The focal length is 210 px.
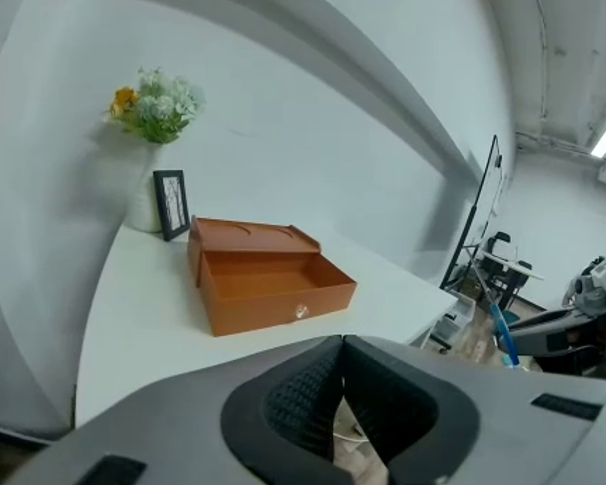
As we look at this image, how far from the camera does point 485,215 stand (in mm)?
1795

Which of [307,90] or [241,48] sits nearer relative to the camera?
[241,48]

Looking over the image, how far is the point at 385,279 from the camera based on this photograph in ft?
1.927

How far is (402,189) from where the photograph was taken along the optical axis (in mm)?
1243

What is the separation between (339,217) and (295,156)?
38.4cm

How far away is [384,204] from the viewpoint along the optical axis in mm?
1198

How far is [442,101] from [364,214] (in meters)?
0.829

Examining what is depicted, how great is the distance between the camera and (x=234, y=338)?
0.270 m

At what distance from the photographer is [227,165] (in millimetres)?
658

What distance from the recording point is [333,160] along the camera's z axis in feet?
2.889

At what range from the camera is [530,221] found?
2910mm

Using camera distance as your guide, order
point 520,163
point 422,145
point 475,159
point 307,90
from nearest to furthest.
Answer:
point 307,90
point 422,145
point 475,159
point 520,163

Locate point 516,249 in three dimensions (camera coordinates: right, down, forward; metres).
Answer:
(3.230, 0.139, 2.268)

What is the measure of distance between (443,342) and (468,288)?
2.122 m

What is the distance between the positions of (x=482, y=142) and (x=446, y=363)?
2.432 metres

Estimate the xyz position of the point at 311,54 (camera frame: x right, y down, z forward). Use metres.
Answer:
(0.003, -0.691, 0.626)

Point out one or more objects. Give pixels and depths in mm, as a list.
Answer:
- orange box (267, 276): 444 mm

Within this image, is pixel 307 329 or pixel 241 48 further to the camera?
pixel 241 48
